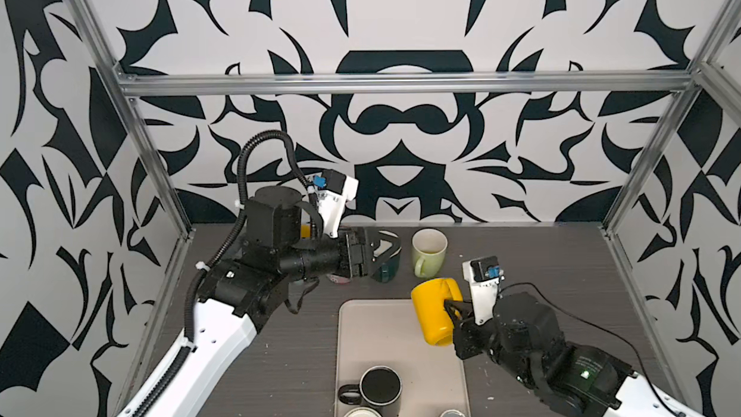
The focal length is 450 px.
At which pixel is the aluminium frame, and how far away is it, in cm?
(125, 85), 94.9 cm
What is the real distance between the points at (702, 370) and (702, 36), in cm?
67.1
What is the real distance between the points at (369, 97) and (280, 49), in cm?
21.2
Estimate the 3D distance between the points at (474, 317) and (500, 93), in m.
0.594
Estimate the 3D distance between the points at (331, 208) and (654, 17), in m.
0.754
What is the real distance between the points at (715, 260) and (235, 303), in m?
0.921
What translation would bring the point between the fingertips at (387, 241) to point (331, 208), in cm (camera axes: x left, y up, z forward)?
7.9, 4.2, -6.3
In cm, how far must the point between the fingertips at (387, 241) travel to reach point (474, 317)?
17.3
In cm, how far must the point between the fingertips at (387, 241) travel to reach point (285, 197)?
20.1
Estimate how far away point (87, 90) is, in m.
0.895
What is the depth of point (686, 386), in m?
0.980
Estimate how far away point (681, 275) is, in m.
1.001
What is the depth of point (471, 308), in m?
0.639
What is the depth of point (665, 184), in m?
1.059
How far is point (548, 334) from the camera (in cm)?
52.0
